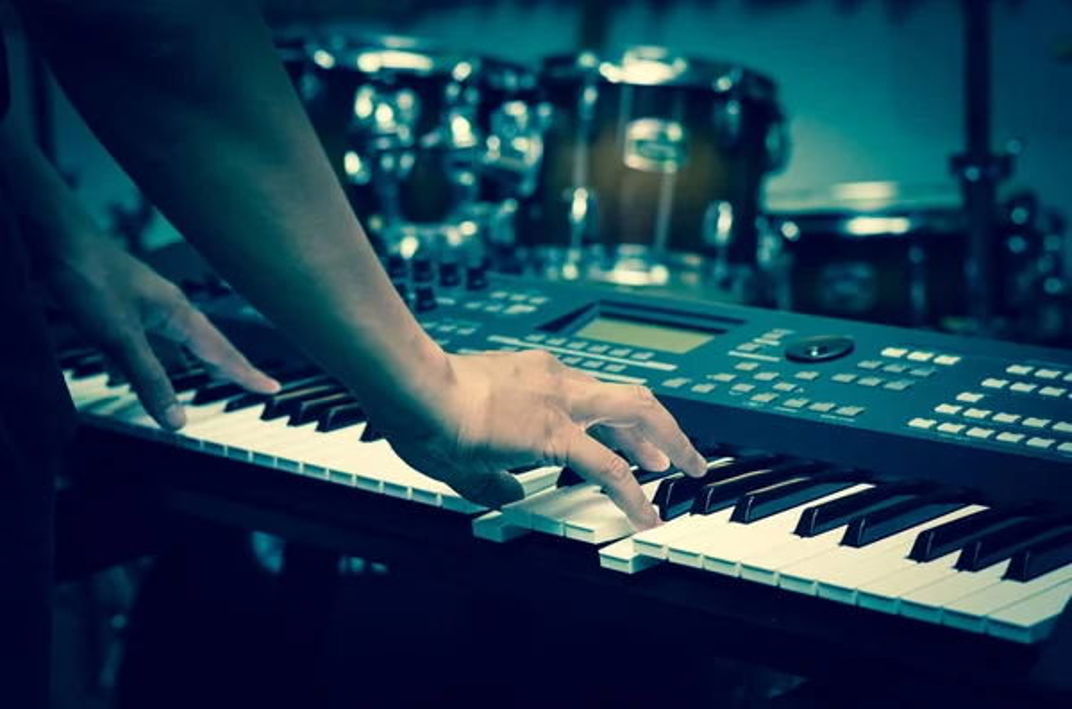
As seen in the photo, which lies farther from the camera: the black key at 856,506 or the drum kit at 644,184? The drum kit.
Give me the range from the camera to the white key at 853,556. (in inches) ~38.2 in.
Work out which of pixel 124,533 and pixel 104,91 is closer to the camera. Pixel 104,91.
